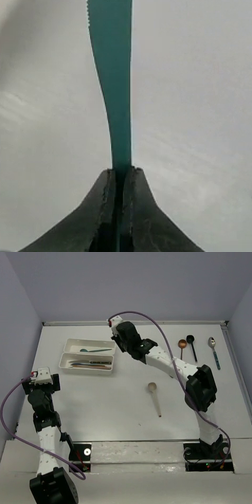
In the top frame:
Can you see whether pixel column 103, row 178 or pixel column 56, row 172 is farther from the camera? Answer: pixel column 56, row 172
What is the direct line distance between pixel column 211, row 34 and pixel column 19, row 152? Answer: around 14.4 cm
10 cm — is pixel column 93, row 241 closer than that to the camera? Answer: yes
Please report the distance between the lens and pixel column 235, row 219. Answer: around 27.9 cm
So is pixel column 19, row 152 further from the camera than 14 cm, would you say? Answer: yes
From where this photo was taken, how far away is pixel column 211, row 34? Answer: around 27.3 cm
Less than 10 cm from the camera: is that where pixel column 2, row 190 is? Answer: no
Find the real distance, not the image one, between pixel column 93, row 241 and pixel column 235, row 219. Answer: around 21.5 cm
